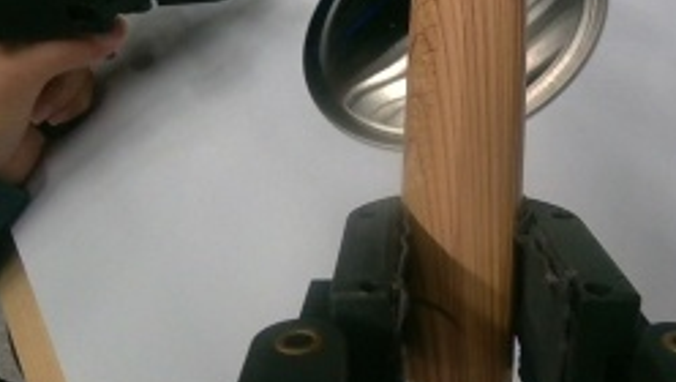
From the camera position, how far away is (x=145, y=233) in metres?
0.305

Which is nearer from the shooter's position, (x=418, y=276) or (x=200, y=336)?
(x=418, y=276)

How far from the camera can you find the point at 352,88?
28.6 centimetres

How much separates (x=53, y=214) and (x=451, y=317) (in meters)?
0.303

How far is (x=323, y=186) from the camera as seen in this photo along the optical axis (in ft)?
0.891

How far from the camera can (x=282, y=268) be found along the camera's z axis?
261mm

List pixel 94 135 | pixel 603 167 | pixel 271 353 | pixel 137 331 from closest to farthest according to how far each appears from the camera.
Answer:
pixel 271 353 < pixel 603 167 < pixel 137 331 < pixel 94 135

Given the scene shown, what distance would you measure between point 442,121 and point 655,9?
19.5 centimetres

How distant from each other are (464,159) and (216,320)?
0.194 metres

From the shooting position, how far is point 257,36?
337mm

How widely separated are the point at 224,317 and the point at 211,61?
5.99 inches

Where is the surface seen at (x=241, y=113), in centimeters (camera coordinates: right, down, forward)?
(-4.9, -4.0, 31.5)

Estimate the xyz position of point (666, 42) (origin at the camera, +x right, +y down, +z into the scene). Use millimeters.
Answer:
(133, -60, 230)

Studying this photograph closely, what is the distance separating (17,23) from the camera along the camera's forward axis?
0.281 meters

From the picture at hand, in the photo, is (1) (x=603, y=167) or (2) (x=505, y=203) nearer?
(2) (x=505, y=203)

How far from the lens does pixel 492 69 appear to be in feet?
0.313

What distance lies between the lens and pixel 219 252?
280 mm

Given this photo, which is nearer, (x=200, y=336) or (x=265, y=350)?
(x=265, y=350)

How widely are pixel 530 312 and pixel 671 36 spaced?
0.194 meters

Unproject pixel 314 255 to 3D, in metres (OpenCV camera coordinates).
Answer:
(-0.009, 0.028, 0.257)

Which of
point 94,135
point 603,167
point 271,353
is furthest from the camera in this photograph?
point 94,135

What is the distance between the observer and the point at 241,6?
1.164ft

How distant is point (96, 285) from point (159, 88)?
0.117 metres
